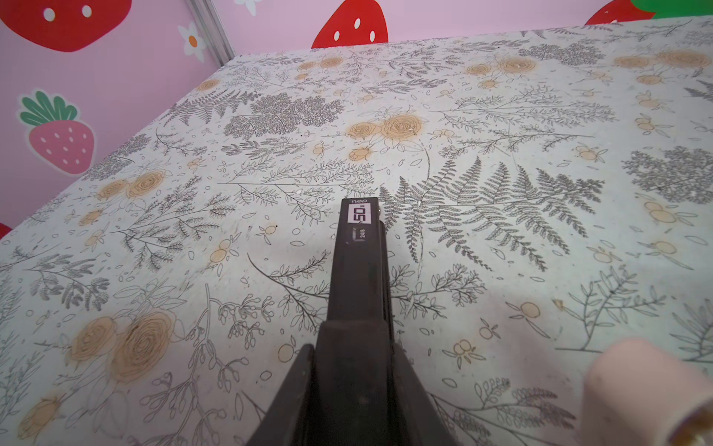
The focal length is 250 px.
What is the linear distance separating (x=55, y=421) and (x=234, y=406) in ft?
0.344

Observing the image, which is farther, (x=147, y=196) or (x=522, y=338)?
(x=147, y=196)

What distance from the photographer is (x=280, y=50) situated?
1.705 feet

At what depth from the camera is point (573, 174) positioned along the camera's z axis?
0.185 meters

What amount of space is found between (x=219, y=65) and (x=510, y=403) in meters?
0.689

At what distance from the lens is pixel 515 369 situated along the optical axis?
0.389 feet

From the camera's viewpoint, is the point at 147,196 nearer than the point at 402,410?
No

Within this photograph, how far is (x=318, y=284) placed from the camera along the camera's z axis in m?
0.163

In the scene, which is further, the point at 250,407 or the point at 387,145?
the point at 387,145

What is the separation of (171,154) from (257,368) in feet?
0.913

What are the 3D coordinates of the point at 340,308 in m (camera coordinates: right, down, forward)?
(-0.005, 0.035, 0.102)

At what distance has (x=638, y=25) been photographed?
0.311m

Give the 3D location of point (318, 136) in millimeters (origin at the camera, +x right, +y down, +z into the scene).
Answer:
(-37, -81, 274)

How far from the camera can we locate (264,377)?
5.30 inches

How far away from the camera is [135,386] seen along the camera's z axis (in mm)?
142

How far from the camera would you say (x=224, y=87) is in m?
0.415

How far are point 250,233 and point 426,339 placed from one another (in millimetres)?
147

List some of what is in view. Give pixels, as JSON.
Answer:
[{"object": "black stapler", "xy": [357, 267]}]
